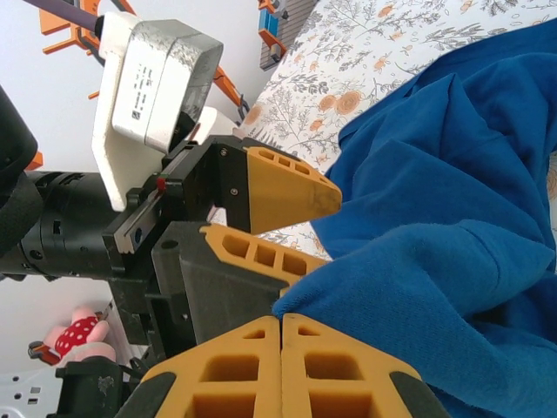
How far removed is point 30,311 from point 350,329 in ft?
2.403

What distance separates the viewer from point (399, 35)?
1.553 feet

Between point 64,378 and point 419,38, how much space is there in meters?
0.590

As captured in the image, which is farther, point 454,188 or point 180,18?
point 180,18

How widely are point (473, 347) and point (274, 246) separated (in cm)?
7.3

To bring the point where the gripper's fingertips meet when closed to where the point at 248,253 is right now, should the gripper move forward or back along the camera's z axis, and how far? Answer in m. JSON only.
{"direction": "forward", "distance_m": 0.030}

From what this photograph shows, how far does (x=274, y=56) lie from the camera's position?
0.735 meters

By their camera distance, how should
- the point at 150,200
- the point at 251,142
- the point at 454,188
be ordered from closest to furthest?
the point at 150,200, the point at 251,142, the point at 454,188

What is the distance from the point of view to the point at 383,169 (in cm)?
30.7

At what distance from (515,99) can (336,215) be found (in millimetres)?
179

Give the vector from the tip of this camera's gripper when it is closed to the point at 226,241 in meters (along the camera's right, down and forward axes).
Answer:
(-0.020, -0.022, 0.034)

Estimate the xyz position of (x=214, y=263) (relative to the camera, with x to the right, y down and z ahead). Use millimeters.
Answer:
(-22, 18, 115)

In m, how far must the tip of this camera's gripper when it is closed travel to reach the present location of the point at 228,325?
0.035

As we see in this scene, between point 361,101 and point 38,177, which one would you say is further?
point 361,101

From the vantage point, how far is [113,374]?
1.344ft

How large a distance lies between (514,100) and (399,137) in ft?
0.311

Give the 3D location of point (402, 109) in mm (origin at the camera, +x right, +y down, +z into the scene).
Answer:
(122, -98, 338)

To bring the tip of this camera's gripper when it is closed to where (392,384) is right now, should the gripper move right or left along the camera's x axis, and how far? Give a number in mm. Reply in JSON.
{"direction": "right", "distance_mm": 19}

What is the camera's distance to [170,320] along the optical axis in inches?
5.43

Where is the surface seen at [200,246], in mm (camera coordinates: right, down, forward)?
(-28, 13, 120)

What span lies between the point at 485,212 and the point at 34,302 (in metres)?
0.732

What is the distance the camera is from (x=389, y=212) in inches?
11.32

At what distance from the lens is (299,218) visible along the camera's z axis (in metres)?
0.216

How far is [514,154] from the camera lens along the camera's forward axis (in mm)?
267

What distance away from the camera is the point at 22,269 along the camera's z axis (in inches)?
6.60

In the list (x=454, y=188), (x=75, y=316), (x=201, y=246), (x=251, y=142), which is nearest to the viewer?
(x=201, y=246)

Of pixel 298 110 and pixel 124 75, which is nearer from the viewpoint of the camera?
pixel 124 75
